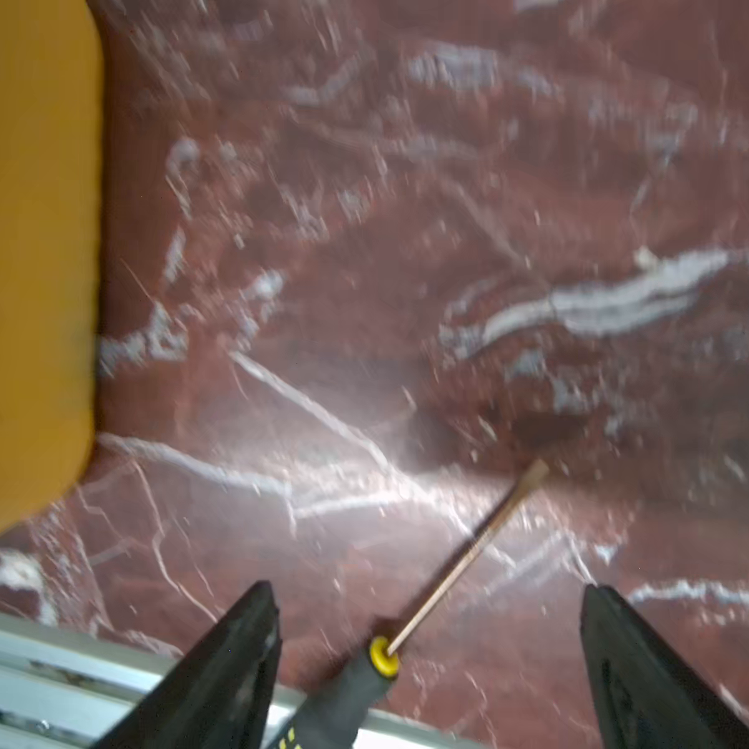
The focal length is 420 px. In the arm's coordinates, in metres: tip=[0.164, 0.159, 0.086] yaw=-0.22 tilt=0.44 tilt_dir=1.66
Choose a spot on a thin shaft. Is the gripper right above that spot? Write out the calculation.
Thin shaft: pixel (462, 559)
Where the gripper would land: (457, 491)
Offset right in the image ~ 0.002 m
Offset up in the image ~ -0.027 m
Image right, in the arm's axes = (cos(yaw), sin(yaw)) = (cos(-0.22), sin(-0.22)) = (0.976, -0.218)
Image up, in the arm's axes = (-sin(yaw), cos(yaw)) = (0.218, 0.976)
Move = offset right * image right + offset up * image up = 0.002 * (0.976, -0.218) + (-0.027) * (0.218, 0.976) = (-0.004, -0.027) m
Target = tip + move = (0.164, 0.159) + (-0.004, -0.027) = (0.160, 0.132) m
Distance to move = sqrt((-0.004)**2 + (-0.027)**2) = 0.027 m
Lined up (within 0.02 m)? 0.027 >= 0.02, so no
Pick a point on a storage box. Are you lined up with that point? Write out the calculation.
Storage box: pixel (15, 259)
Where the gripper would land: (457, 491)
Offset right in the image ~ -0.148 m
Offset up in the image ~ 0.082 m
Image right, in the arm's axes = (cos(yaw), sin(yaw)) = (cos(-0.22), sin(-0.22)) = (0.976, -0.218)
Image up, in the arm's axes = (-sin(yaw), cos(yaw)) = (0.218, 0.976)
Move = offset right * image right + offset up * image up = -0.148 * (0.976, -0.218) + 0.082 * (0.218, 0.976) = (-0.127, 0.112) m
Target = tip + move = (0.164, 0.159) + (-0.127, 0.112) = (0.037, 0.271) m
Distance to move = sqrt((-0.127)**2 + 0.112**2) = 0.169 m
Lined up (within 0.02 m)? 0.169 >= 0.02, so no
